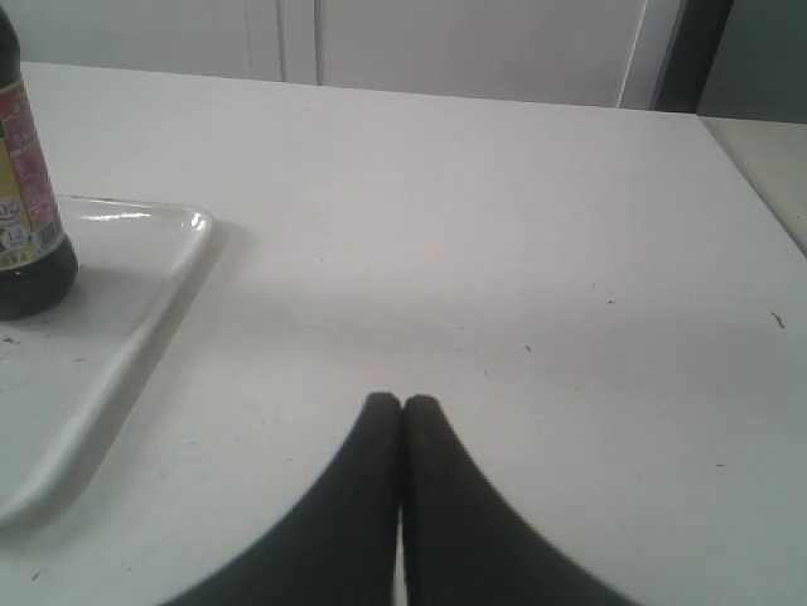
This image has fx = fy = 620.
the tray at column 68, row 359 distance (gripper tips) ... 28.1cm
the bottle distance (gripper tips) ... 30.1cm
